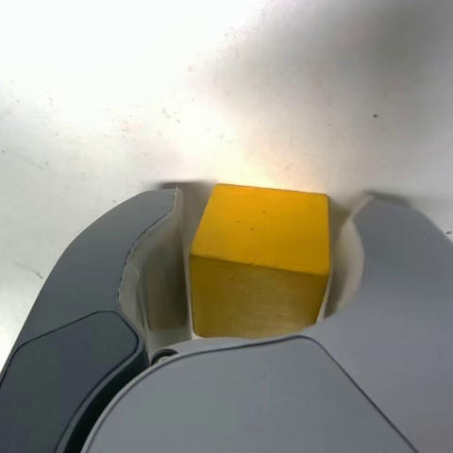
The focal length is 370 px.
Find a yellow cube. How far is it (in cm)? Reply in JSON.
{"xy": [260, 255], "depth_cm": 10.6}
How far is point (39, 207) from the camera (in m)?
0.17
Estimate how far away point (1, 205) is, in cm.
17.8
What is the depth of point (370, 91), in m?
0.10
